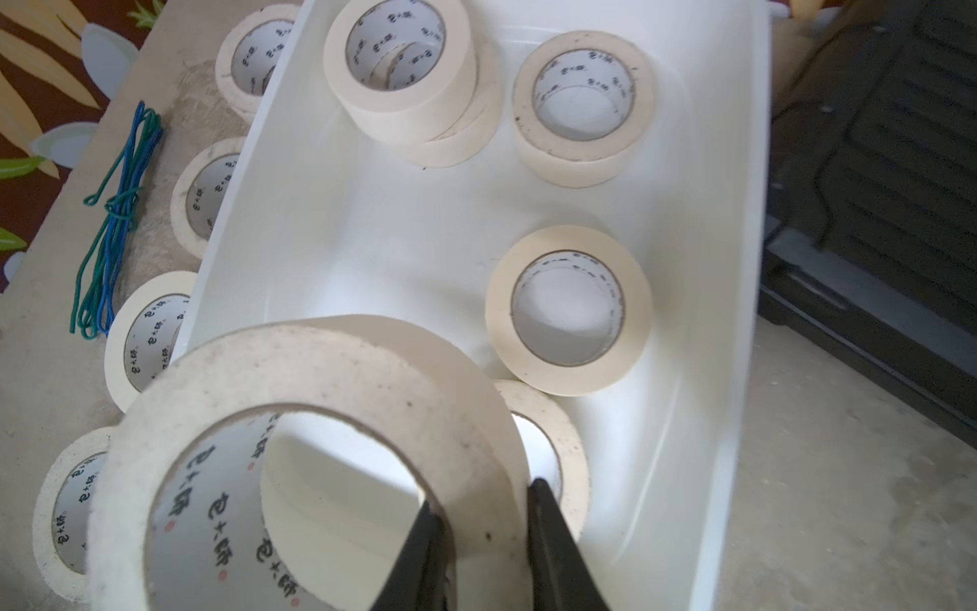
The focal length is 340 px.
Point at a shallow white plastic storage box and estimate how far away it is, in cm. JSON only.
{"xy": [344, 232], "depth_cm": 31.8}
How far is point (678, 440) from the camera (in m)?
0.207
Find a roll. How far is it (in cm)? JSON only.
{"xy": [588, 73], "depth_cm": 30.3}
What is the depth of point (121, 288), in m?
0.341
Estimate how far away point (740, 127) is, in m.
0.210
